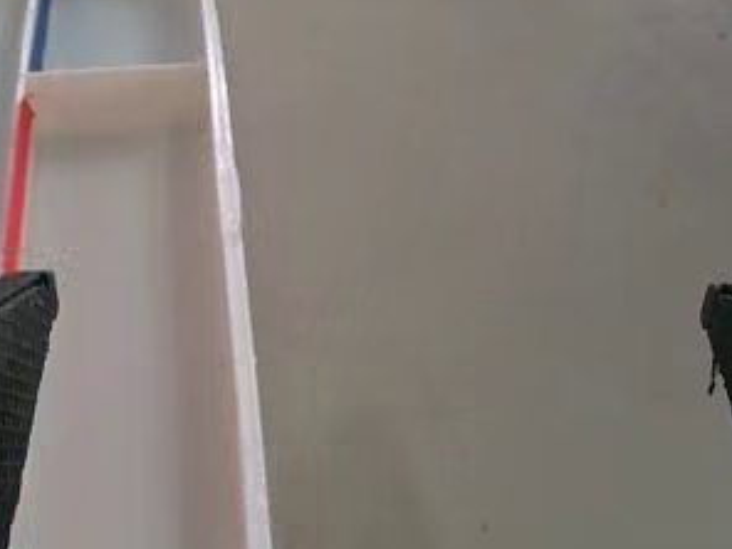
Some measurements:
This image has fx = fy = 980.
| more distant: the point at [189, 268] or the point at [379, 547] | The point at [189, 268]. |
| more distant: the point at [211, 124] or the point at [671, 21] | The point at [671, 21]. |
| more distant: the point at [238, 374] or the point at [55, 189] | The point at [55, 189]. |
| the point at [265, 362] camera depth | 17 centimetres. |
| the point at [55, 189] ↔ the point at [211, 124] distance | 3 centimetres. |
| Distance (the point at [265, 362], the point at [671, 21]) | 14 centimetres. |
